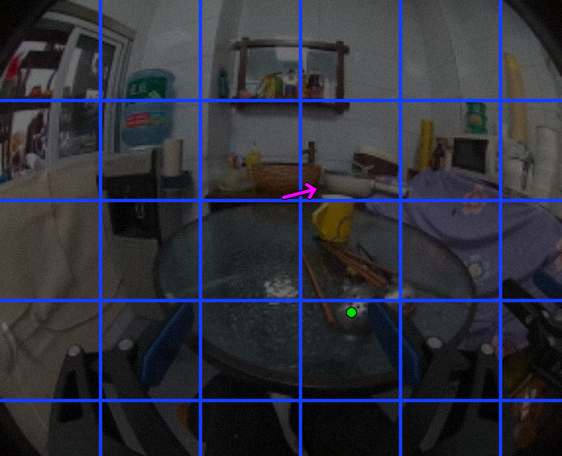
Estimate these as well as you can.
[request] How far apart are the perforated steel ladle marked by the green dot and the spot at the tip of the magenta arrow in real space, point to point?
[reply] 39.1 inches.
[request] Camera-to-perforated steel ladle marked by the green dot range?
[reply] 9.7 inches.
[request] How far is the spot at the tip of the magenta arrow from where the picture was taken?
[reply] 46.0 inches.
